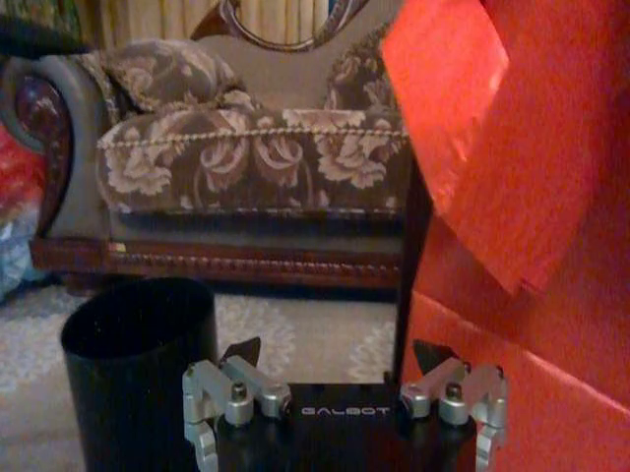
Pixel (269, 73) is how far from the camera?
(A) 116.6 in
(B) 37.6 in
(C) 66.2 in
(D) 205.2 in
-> (C)
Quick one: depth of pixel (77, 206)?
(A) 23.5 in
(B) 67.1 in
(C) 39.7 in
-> (C)
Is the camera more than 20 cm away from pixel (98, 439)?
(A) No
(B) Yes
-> (B)
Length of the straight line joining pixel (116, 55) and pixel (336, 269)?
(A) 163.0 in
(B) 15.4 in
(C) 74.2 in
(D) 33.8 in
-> (D)
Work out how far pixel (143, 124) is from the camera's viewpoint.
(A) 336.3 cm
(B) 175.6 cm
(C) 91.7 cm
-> (C)
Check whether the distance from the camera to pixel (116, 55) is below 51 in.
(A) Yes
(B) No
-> (A)
